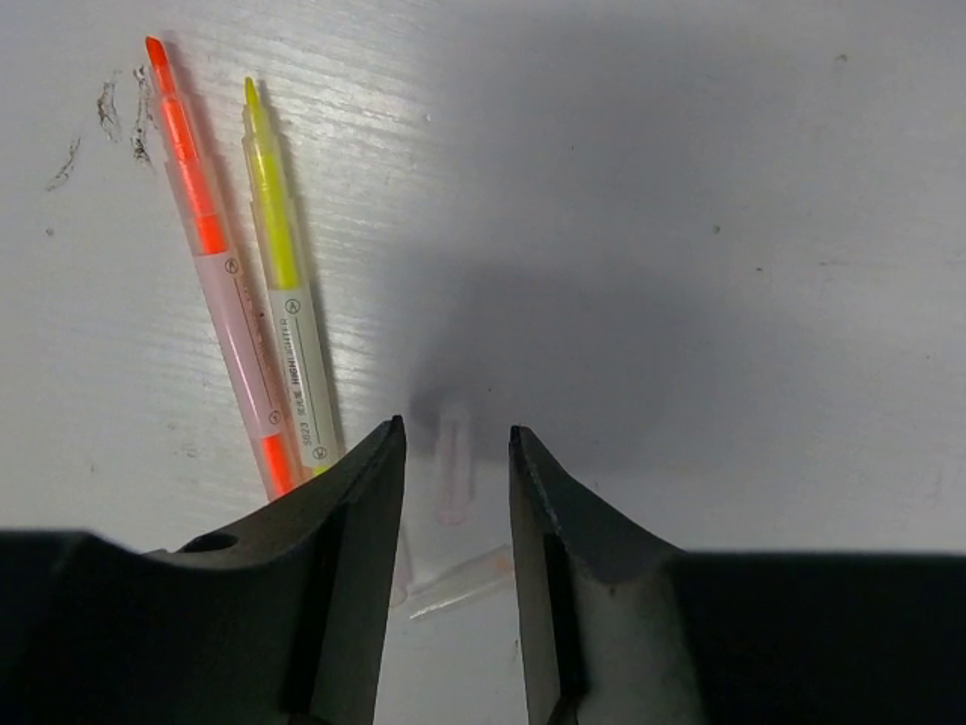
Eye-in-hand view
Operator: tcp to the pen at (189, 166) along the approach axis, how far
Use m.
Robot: 0.037
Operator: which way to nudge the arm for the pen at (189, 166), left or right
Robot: left
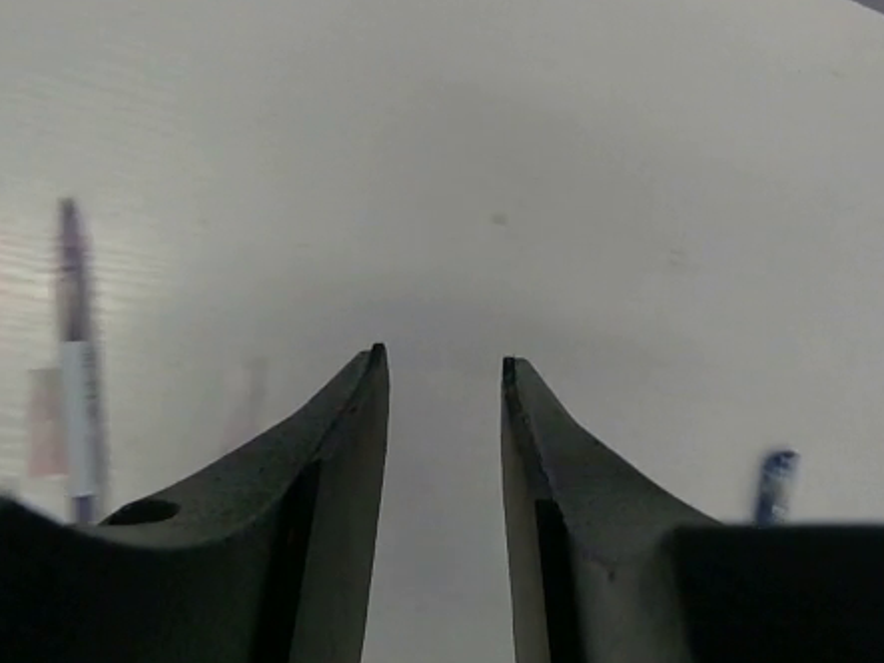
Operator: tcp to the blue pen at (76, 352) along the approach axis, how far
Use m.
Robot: 0.060
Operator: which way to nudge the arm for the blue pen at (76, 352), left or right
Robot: left
